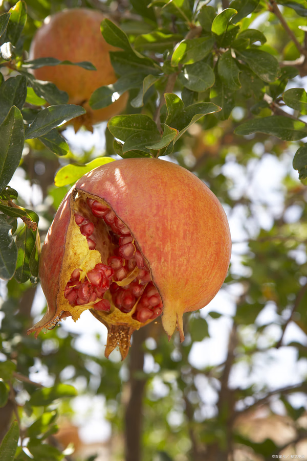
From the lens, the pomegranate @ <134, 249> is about 32 centimeters away.
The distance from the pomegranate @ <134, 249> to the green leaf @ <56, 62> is 14 centimeters.
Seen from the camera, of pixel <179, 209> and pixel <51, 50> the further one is pixel <51, 50>.
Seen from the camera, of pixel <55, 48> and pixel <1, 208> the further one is pixel <55, 48>.
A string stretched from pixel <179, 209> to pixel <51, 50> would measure 18 centimeters.
